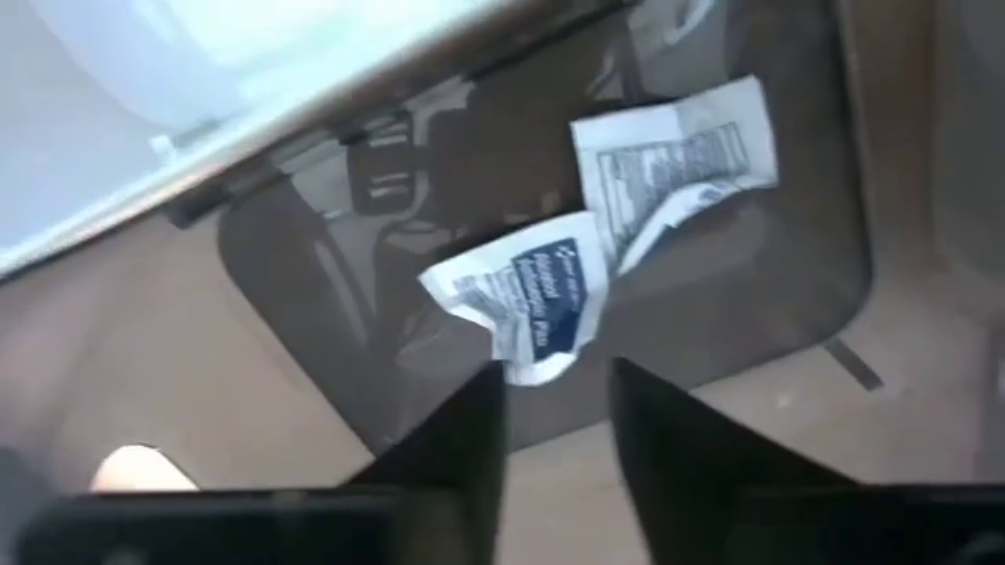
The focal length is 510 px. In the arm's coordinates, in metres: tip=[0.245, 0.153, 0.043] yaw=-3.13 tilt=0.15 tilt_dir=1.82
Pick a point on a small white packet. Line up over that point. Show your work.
Small white packet: at (525, 284)
Where the gripper would land: (538, 292)
Offset right in the picture ≈ -0.004 m
Offset up in the picture ≈ 0.002 m
Picture right, in the arm's axes = (cos(yaw), sin(yaw)) = (cos(-3.13), sin(-3.13)) = (-1.000, -0.012)
Picture up, in the arm's axes = (-sin(yaw), cos(yaw)) = (0.012, -1.000)
Move = offset right × picture right + offset up × picture up = -0.004 × (-1.000, -0.012) + 0.002 × (0.012, -1.000) = (0.004, -0.002) m
New position = tip + move = (0.245, 0.153) + (0.004, -0.002) = (0.249, 0.151) m
Distance to move = √(0.004² + (-0.002)²) = 0.004 m
Lined up before the move (within 0.02 m)? 0.004 < 0.02, so yes
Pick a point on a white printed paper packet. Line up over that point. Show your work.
White printed paper packet: at (661, 148)
Where the gripper would land: (538, 292)
Offset right in the picture ≈ 0.032 m
Offset up in the picture ≈ 0.038 m
Picture right, in the arm's axes = (cos(yaw), sin(yaw)) = (cos(-3.13), sin(-3.13)) = (-1.000, -0.012)
Picture up, in the arm's axes = (-sin(yaw), cos(yaw)) = (0.012, -1.000)
Move = offset right × picture right + offset up × picture up = 0.032 × (-1.000, -0.012) + 0.038 × (0.012, -1.000) = (-0.032, -0.038) m
New position = tip + move = (0.245, 0.153) + (-0.032, -0.038) = (0.213, 0.115) m
Distance to move = √((-0.032)² + (-0.038)²) = 0.050 m
Lined up before the move (within 0.02 m)? 0.050 ≥ 0.02, so no
